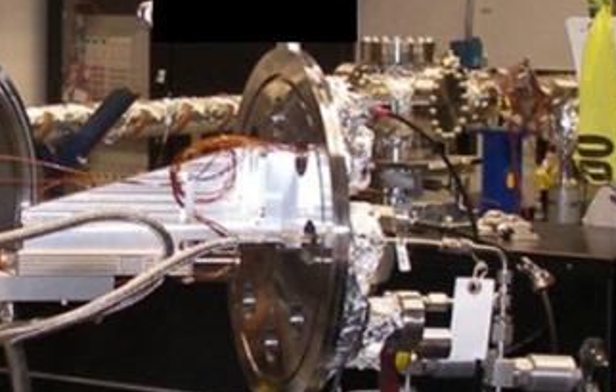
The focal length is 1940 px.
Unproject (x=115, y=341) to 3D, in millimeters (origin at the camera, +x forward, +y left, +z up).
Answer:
(2479, 244, -185)

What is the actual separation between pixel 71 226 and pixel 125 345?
1.02 meters

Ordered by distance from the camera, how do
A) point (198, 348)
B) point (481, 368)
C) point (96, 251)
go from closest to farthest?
point (96, 251) < point (481, 368) < point (198, 348)

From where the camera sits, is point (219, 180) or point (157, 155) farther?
point (157, 155)

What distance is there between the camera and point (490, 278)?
1.83 meters

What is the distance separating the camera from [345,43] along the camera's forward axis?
437 centimetres

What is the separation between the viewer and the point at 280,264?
1.59 meters

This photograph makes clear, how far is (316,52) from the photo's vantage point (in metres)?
4.27

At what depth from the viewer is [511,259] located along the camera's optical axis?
1940mm

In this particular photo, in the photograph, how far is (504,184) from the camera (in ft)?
10.6

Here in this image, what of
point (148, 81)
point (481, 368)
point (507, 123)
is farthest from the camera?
point (148, 81)

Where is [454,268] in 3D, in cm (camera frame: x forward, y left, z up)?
(216, -16, -8)

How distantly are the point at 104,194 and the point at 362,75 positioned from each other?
3.74 feet

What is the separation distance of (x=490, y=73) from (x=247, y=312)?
4.89ft

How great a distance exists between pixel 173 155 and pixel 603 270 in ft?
2.03

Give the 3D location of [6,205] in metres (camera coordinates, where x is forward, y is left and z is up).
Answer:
(1.71, 0.26, -0.01)

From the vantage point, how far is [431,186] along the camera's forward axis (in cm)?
262

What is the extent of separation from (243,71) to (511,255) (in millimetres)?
2517

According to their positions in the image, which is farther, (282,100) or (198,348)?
(198,348)

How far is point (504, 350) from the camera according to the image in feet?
5.91

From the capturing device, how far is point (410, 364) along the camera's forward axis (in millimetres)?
1682

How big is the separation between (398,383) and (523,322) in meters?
0.40

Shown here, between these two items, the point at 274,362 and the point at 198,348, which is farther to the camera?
the point at 198,348
